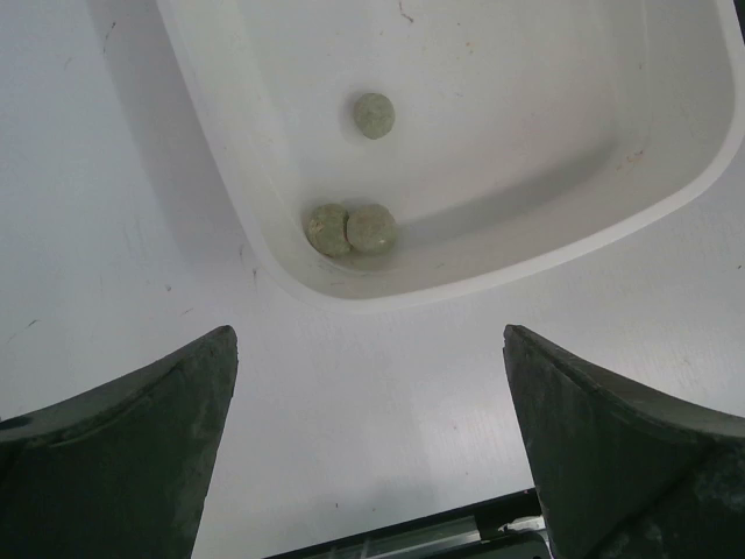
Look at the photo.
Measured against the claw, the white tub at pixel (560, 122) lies right.
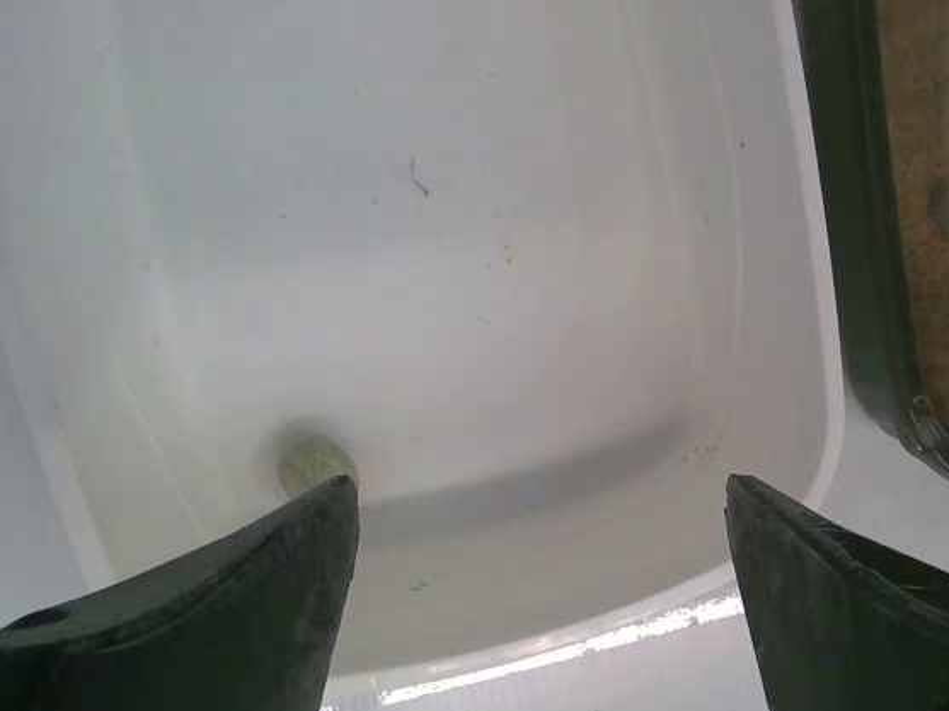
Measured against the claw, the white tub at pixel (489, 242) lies left.
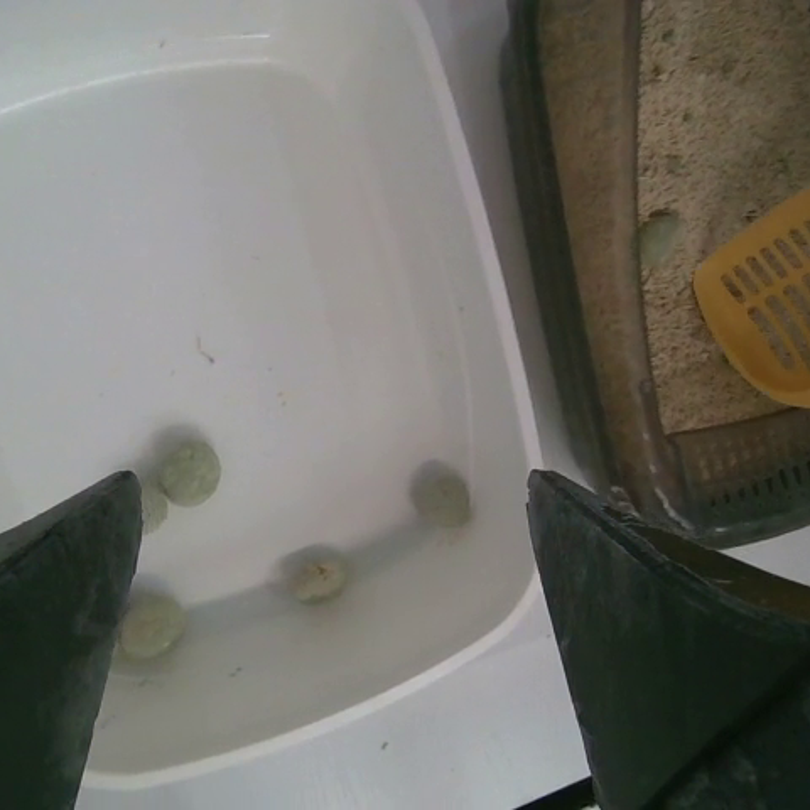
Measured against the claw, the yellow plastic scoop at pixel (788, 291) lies right.
